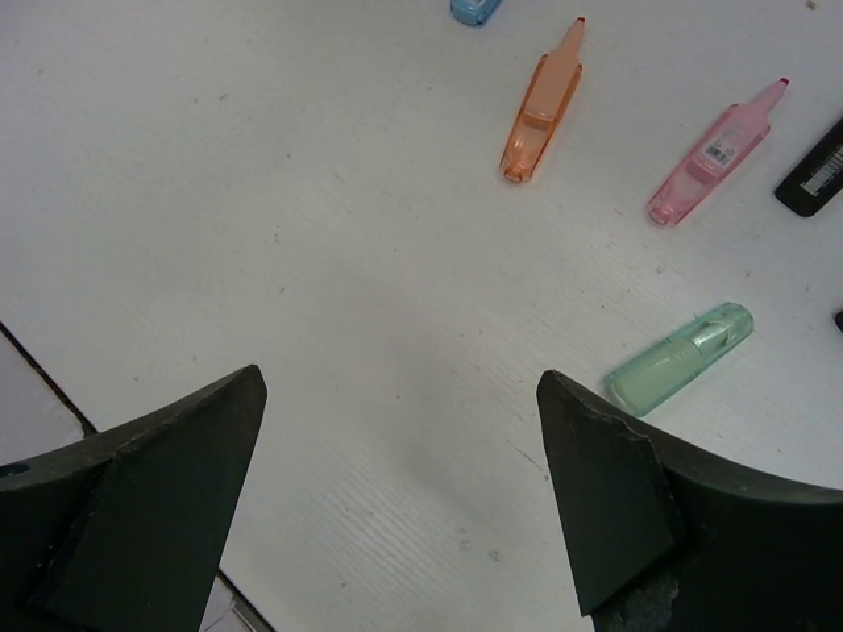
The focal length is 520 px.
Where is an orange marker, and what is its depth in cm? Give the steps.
Position in the image: (557, 73)
Edges: (527, 91), (567, 107)
Size in pixels = √((567 − 527)² + (107 − 91)²) = 43 px
Actual size ≈ 2.6 cm
Distance from the camera = focal length × actual size ÷ size in pixels = 520 × 2.6 ÷ 43 = 31.4 cm
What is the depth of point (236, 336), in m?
0.307
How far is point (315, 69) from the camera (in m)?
0.341
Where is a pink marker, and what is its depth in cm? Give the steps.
Position in the image: (742, 125)
Edges: (704, 134), (737, 165)
Size in pixels = √((737 − 704)² + (165 − 134)²) = 45 px
Actual size ≈ 2.5 cm
Distance from the camera = focal length × actual size ÷ size in pixels = 520 × 2.5 ÷ 45 = 28.9 cm
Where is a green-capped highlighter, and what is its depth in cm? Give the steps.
Position in the image: (665, 368)
Edges: (668, 337), (694, 378)
Size in pixels = √((694 − 668)² + (378 − 337)²) = 49 px
Actual size ≈ 2.5 cm
Distance from the camera = focal length × actual size ÷ size in pixels = 520 × 2.5 ÷ 49 = 26.5 cm
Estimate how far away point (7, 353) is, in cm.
32.1
